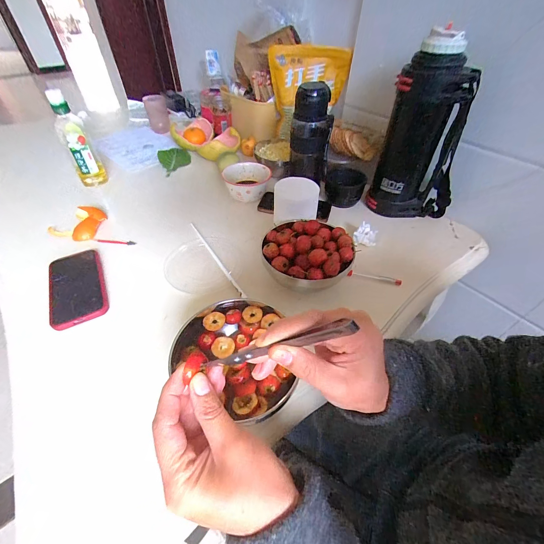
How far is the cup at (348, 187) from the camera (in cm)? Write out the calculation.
Edge pixels: (324, 181), (367, 181)
Real span ≈ 10.4 cm
Span in pixels = 367 − 324 = 43 px
Focal length ≈ 270 px
Distance from the camera = focal length × real span / span in pixels = 270 × 10.4 / 43 = 65.3 cm
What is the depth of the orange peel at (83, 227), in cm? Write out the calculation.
Edge pixels: (59, 237), (100, 208)
Real span ≈ 10.5 cm
Span in pixels = √((100 − 59)² + (237 − 208)²) = 50 px
Distance from the camera = focal length × real span / span in pixels = 270 × 10.5 / 50 = 56.7 cm
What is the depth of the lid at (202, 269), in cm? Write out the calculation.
Edge pixels: (163, 265), (240, 265)
Real span ≈ 14.4 cm
Span in pixels = 240 − 163 = 77 px
Distance from the camera = focal length × real span / span in pixels = 270 × 14.4 / 77 = 50.5 cm
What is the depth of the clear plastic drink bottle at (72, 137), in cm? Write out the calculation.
Edge pixels: (50, 89), (97, 185)
Real span ≈ 25.3 cm
Span in pixels = √((97 − 50)² + (185 − 89)²) = 107 px
Distance from the camera = focal length × real span / span in pixels = 270 × 25.3 / 107 = 63.8 cm
